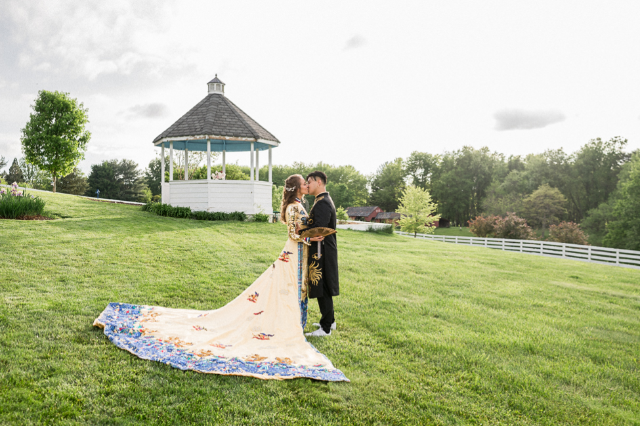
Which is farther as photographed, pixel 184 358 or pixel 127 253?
pixel 127 253

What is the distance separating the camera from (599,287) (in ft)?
31.6

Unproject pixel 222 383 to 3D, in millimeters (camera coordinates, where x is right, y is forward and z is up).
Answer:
(-927, 3509, -1613)

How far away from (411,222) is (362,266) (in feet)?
88.0

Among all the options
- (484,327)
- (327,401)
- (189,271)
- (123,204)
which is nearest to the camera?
(327,401)

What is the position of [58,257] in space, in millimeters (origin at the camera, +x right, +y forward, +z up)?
(-5510, 7784, -941)

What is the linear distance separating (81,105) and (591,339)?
33.1 metres

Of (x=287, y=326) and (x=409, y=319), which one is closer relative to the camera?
(x=287, y=326)

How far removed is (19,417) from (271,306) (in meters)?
2.57

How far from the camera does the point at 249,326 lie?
459 centimetres

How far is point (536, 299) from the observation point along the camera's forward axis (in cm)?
780

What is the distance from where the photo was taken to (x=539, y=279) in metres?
10.1

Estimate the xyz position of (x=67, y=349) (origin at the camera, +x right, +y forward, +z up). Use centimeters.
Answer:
(-270, 397, -147)

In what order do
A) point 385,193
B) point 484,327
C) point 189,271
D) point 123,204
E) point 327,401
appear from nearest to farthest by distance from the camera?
1. point 327,401
2. point 484,327
3. point 189,271
4. point 123,204
5. point 385,193

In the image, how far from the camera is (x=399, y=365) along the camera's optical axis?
4130 mm

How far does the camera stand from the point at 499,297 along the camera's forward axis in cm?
772

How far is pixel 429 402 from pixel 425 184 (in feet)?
216

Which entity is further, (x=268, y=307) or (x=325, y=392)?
(x=268, y=307)

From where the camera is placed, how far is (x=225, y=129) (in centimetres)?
1711

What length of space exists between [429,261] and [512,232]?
2503cm

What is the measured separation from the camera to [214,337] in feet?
14.5

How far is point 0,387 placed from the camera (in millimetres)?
3131

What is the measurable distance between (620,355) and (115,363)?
6.11m
